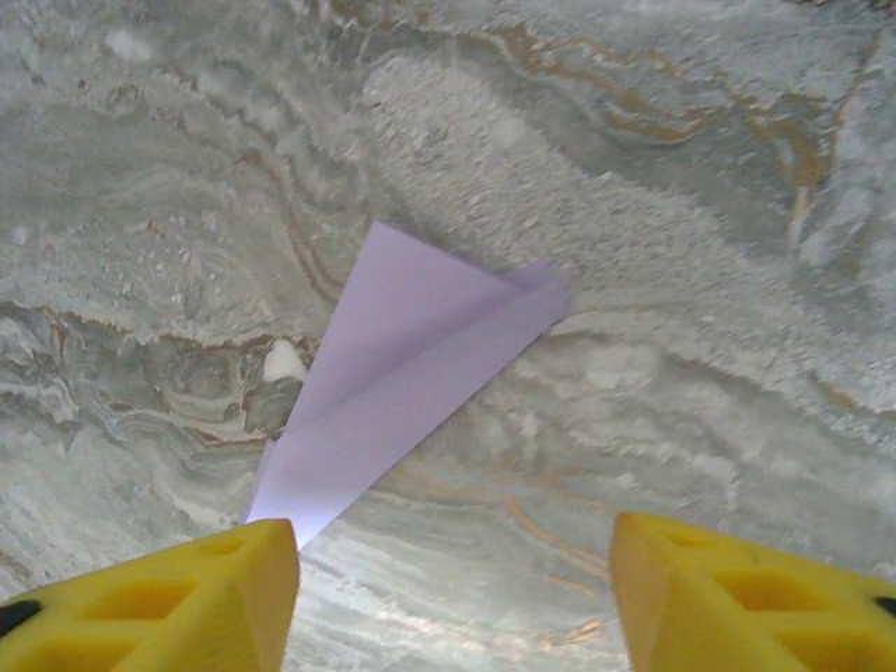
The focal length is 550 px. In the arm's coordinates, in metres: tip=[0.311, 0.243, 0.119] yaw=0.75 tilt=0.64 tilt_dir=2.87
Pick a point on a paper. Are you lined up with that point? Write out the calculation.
Paper: at (424, 328)
Spot straight below the gripper: (561, 462)
Offset right in the image ≈ -0.049 m
Offset up in the image ≈ 0.048 m
Image right, in the arm's axes = (cos(yaw), sin(yaw)) = (cos(0.75), sin(0.75)) = (0.732, 0.682)
Image up, in the arm's axes = (-sin(yaw), cos(yaw)) = (-0.682, 0.732)
Move = offset right × image right + offset up × image up = -0.049 × (0.732, 0.682) + 0.048 × (-0.682, 0.732) = (-0.069, 0.002) m
New position = tip + move = (0.311, 0.243) + (-0.069, 0.002) = (0.242, 0.245) m
Distance to move = √((-0.069)² + 0.002²) = 0.069 m
Lined up (within 0.02 m)? 0.069 ≥ 0.02, so no
